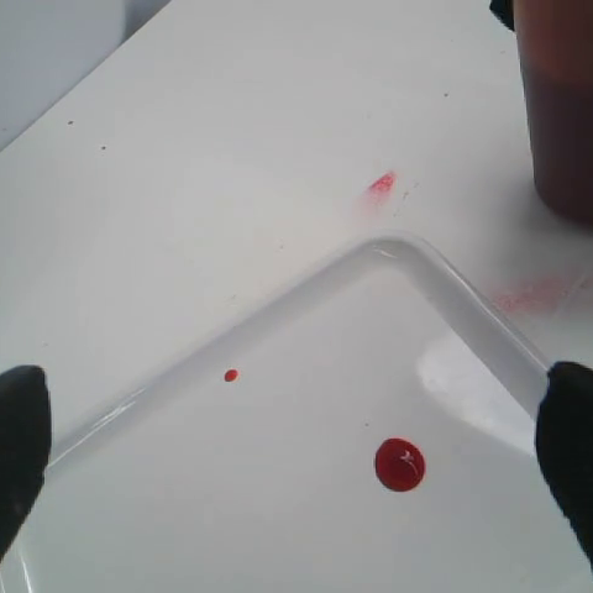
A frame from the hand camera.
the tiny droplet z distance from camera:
0.310 meters.
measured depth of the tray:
0.287 meters.
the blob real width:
0.022 meters.
